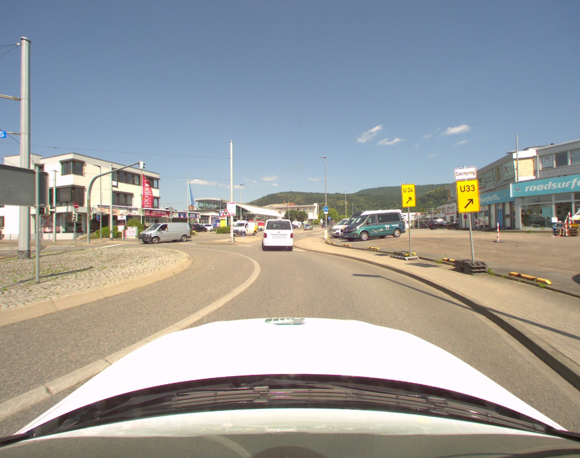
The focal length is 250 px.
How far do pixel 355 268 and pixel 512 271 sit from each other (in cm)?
416

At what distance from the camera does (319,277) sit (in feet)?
23.8

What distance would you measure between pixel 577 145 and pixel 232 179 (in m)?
42.8

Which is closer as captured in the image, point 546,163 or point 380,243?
point 380,243

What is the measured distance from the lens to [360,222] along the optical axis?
18420 millimetres

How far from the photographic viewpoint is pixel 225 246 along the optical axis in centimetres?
1895

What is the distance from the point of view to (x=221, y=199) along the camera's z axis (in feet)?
249

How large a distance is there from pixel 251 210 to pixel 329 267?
66.0 m

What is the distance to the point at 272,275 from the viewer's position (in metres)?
7.36

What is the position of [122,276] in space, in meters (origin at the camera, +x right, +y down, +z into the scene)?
(-4.27, 1.20, 6.09)

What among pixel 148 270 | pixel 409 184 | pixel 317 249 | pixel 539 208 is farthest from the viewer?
pixel 539 208

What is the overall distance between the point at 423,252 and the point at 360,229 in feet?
23.4

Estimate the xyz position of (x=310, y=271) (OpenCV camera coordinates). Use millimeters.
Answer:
(681, 1380, 8238)

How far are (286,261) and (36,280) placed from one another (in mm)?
7580

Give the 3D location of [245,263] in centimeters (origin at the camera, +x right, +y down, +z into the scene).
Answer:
(-172, 130, 937)

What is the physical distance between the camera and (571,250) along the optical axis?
955cm

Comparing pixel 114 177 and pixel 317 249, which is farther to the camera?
pixel 114 177

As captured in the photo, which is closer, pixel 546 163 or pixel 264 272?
pixel 264 272

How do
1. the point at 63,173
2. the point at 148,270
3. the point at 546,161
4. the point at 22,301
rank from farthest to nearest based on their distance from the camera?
the point at 546,161 → the point at 63,173 → the point at 148,270 → the point at 22,301

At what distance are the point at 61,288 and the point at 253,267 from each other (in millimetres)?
4929

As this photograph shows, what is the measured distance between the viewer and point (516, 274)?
247 inches

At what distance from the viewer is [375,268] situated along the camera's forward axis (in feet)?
28.8

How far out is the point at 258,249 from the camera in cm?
1609
